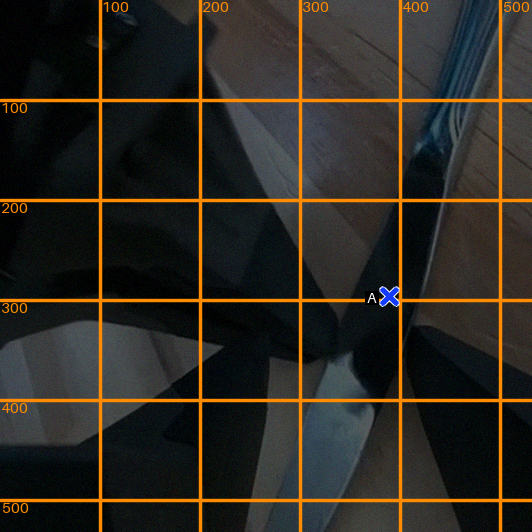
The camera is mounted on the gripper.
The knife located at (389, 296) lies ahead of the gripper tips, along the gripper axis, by 1.1 cm.
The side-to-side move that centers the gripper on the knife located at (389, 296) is 1.1 cm to the right.
